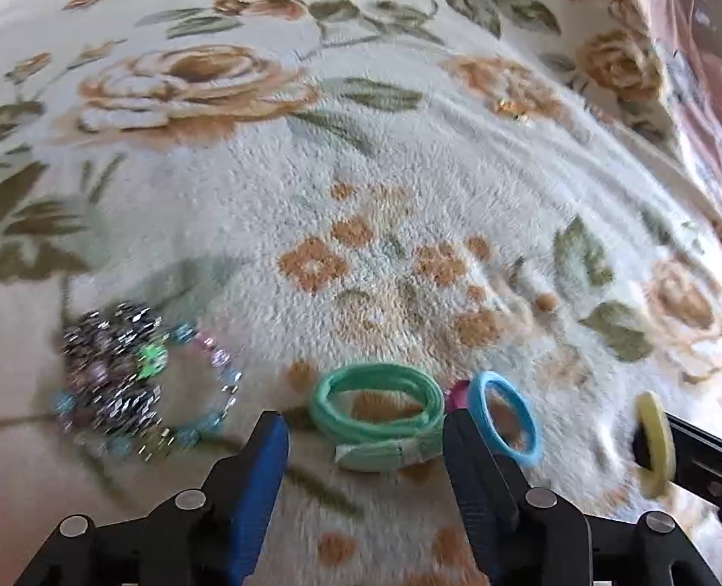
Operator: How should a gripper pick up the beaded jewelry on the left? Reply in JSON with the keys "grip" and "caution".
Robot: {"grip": "Close gently around the bunched beads and lift slowly", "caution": "Avoid pulling hard, as the strand could snap or snag on the fabric"}
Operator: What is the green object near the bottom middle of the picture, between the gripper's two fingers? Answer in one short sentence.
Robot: It is a looped green band that looks like a soft hair tie or headband.
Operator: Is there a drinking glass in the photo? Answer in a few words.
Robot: No, there isn't.
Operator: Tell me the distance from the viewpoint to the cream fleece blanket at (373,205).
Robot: 0.204 m
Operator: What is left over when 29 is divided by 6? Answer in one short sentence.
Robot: The remainder is 5.
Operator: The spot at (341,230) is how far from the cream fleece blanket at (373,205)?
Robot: 0.025 m
